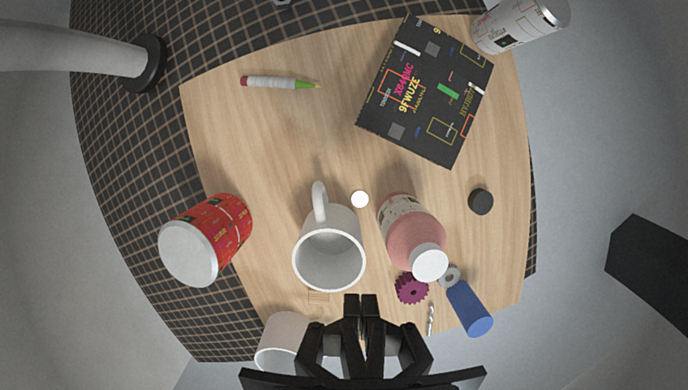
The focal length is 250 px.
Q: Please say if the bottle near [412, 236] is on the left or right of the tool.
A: Right.
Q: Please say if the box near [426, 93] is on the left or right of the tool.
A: Right.
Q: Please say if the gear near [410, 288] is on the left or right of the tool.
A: Right.
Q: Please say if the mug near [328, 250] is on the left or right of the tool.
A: Left.
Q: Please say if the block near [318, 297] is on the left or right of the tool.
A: Left.
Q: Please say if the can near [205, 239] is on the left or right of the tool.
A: Left.
